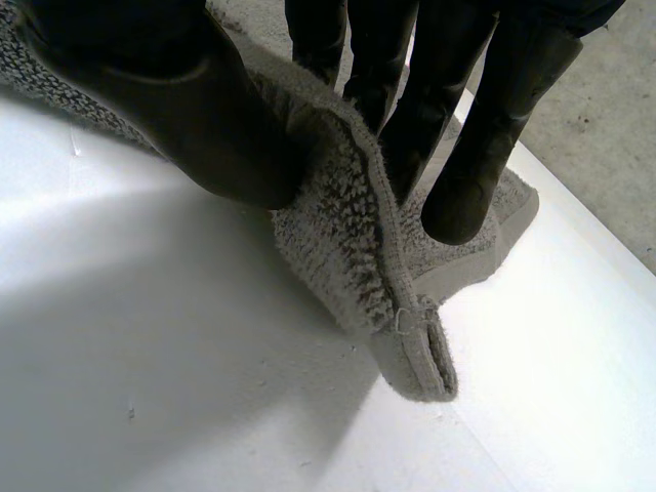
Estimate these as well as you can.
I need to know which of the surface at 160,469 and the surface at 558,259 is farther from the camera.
the surface at 558,259
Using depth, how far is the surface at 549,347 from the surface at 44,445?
around 24.4 cm
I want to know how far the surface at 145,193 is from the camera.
around 13.8 cm
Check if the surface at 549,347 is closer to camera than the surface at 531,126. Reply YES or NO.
YES
